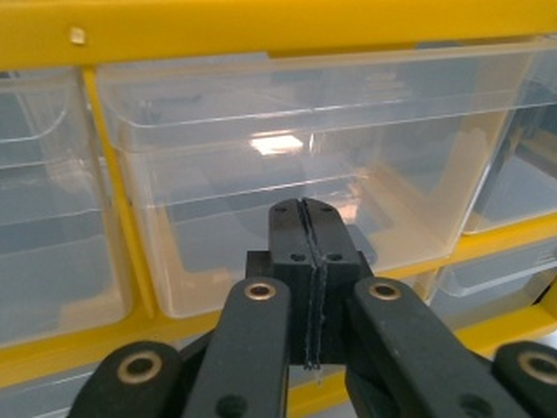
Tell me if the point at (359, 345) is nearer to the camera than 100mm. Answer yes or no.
Yes.
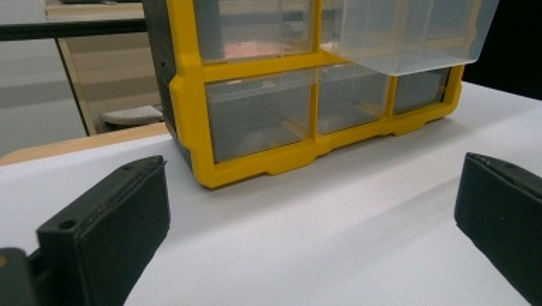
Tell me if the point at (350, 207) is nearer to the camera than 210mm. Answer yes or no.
No.
